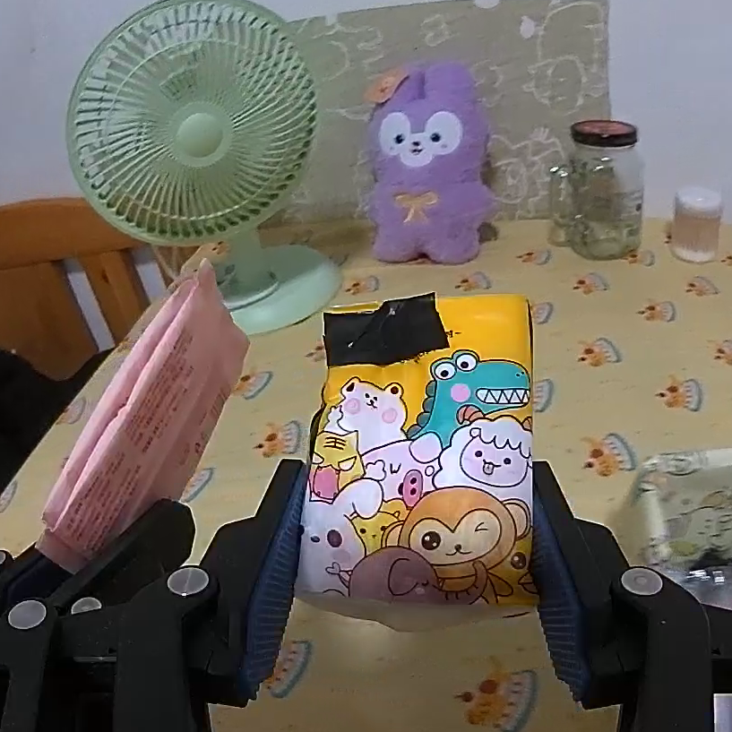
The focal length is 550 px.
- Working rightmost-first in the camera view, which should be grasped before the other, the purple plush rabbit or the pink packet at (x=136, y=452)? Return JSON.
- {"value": "the purple plush rabbit"}
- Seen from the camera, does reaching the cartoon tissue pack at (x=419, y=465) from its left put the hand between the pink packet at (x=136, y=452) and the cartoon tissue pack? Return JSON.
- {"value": "yes"}
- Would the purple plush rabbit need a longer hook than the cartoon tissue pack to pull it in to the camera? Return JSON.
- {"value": "yes"}
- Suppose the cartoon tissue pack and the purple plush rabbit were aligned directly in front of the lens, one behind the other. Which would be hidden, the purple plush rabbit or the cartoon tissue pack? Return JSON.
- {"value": "the purple plush rabbit"}
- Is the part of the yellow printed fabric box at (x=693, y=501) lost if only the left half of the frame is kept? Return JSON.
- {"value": "yes"}
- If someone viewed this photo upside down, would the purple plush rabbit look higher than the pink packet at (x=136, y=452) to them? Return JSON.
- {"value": "no"}
